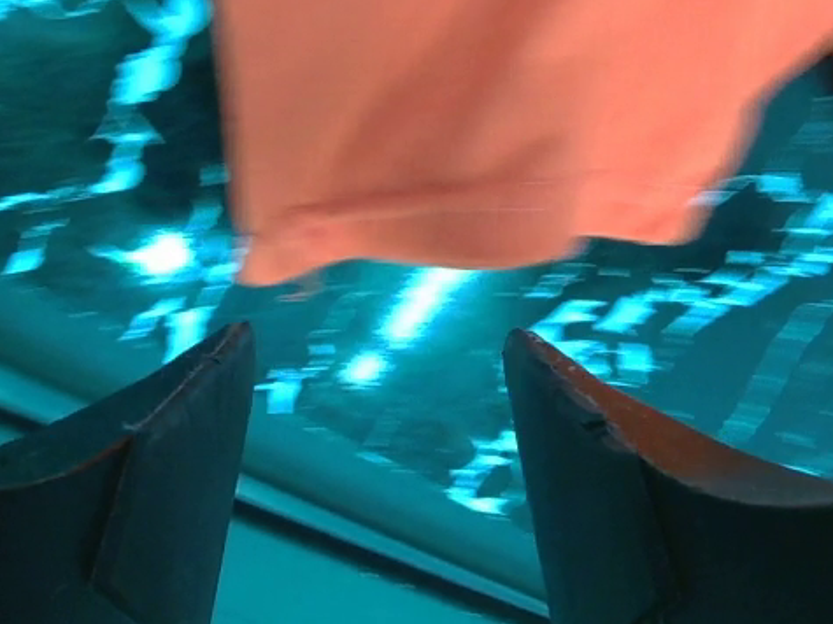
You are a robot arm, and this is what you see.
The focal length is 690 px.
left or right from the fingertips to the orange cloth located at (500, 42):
right
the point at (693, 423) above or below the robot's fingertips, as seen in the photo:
below
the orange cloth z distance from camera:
16.1 centimetres
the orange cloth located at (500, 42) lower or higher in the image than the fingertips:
higher
